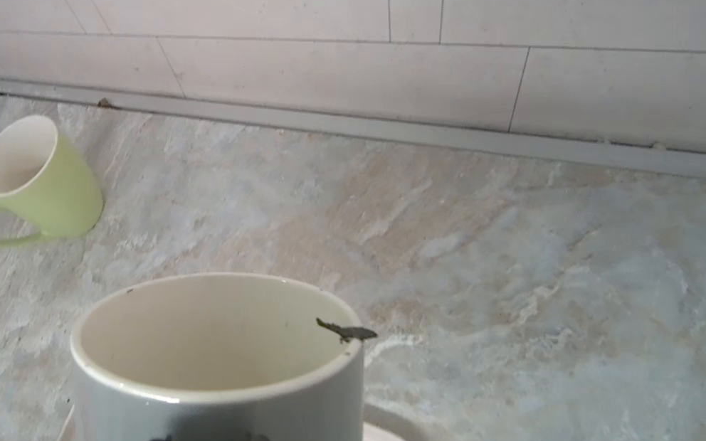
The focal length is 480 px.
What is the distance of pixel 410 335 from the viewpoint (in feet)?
1.252

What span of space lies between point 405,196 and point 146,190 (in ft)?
0.823

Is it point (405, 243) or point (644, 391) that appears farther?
point (405, 243)

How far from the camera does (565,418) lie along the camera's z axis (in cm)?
35.5

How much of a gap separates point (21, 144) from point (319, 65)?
296mm

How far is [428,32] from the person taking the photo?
1.320 ft

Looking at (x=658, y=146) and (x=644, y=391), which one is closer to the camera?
(x=644, y=391)

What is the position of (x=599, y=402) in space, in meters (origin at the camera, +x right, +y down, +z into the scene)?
(0.142, 0.103, 0.358)

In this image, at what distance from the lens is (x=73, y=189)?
0.393m

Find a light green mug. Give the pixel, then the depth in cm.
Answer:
(42, 183), 35.7 cm

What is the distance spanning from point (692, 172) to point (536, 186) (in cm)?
9.8

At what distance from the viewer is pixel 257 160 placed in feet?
1.515

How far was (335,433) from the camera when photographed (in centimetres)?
11.8

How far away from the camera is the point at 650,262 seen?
0.396 m

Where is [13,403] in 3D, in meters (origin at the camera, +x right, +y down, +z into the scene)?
(-0.298, 0.156, 0.370)

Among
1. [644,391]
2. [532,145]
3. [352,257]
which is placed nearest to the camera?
[644,391]

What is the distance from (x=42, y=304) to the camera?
41.0cm

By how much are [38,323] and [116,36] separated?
0.980 ft
